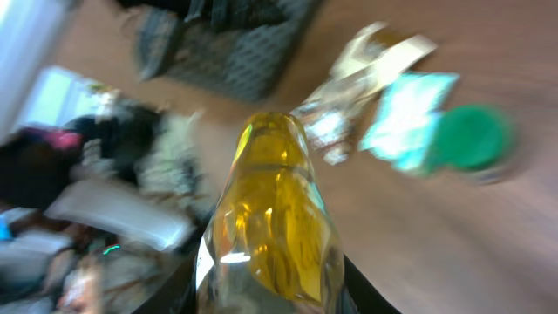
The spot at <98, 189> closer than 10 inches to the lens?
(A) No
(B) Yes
A

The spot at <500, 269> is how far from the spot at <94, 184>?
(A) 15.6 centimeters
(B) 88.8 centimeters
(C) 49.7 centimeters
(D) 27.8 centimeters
C

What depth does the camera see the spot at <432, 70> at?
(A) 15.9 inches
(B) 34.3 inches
A

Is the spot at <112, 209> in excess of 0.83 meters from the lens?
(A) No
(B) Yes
A

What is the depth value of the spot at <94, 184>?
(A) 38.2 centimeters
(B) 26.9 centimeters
A

